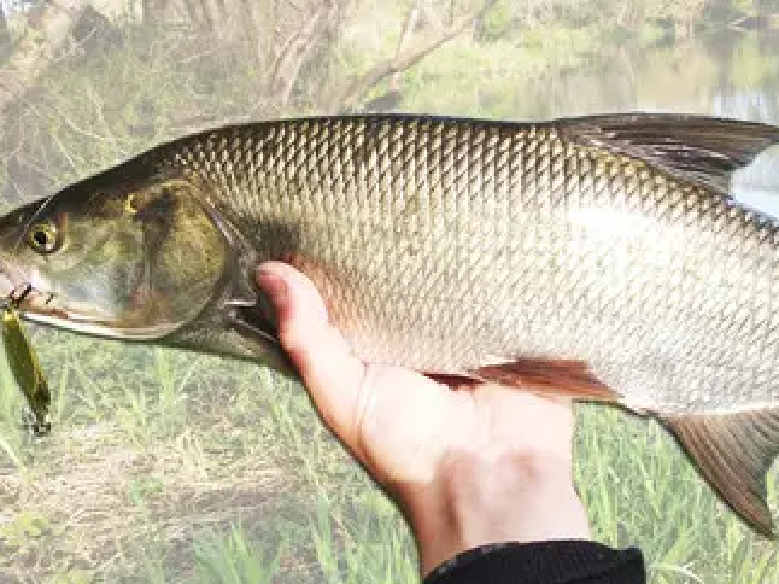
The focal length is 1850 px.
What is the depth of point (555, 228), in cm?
84.4
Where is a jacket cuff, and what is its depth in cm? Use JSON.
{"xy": [539, 582], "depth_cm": 76.9}
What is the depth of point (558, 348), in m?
0.854
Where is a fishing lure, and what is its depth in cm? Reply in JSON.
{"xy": [25, 365], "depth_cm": 84.2}
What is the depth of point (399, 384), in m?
0.889
